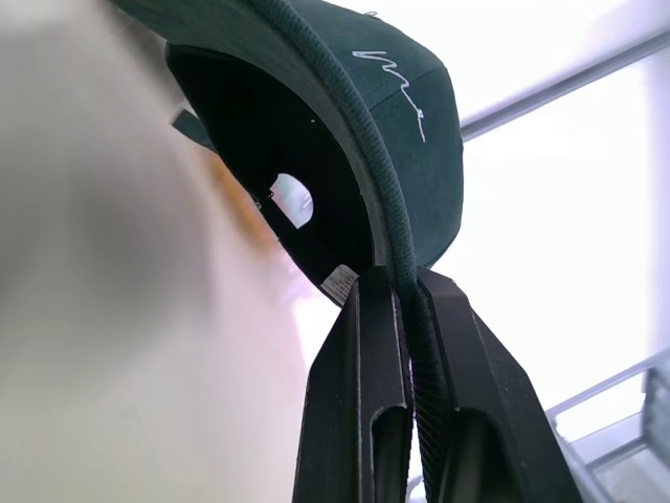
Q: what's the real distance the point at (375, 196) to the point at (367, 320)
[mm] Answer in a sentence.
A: A straight line from the point at (375, 196) to the point at (367, 320) would be 24 mm long.
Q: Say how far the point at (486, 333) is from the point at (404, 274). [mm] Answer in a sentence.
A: The distance from the point at (486, 333) to the point at (404, 274) is 20 mm.
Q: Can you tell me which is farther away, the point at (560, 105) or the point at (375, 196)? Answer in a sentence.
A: Of the point at (560, 105) and the point at (375, 196), the camera is farther from the point at (560, 105).
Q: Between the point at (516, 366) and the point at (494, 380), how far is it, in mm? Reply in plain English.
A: Straight-line distance, the point at (494, 380) to the point at (516, 366): 6 mm.
